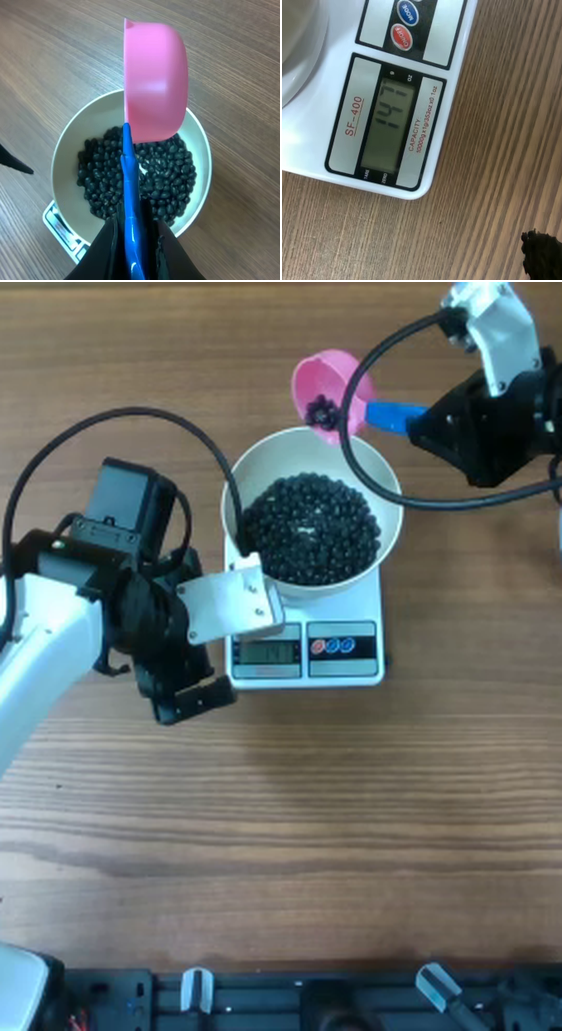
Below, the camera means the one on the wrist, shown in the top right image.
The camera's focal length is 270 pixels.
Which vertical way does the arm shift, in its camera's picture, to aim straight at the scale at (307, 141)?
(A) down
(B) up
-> (B) up
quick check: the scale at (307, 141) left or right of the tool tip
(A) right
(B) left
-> (B) left
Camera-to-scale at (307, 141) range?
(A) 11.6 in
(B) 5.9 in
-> (B) 5.9 in
